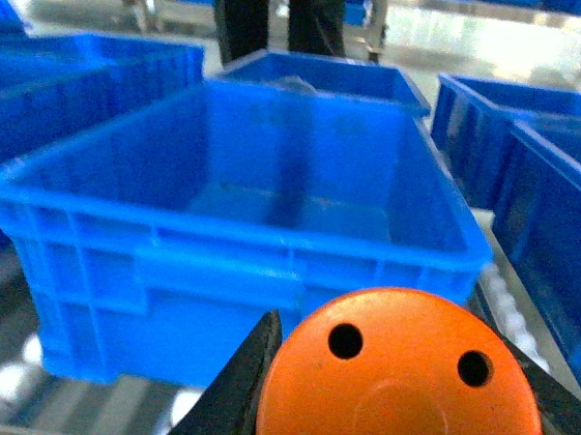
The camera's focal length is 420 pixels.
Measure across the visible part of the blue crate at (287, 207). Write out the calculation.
Actual span ≈ 37.4 cm
Opposite edges: (31, 289), (439, 159)
Span in the image = √((439 − 31)² + (289 − 159)²) = 428 px
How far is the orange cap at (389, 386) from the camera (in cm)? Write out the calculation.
Actual span ≈ 4.3 cm
Opposite edges: (264, 386), (529, 386)
Span in the image = 529 − 264 = 265 px
Depth = focal length × actual span ÷ span in the image = 420 × 4.3 ÷ 265 = 6.8 cm
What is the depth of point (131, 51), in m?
0.984
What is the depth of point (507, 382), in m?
0.066
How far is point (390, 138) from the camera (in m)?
0.610
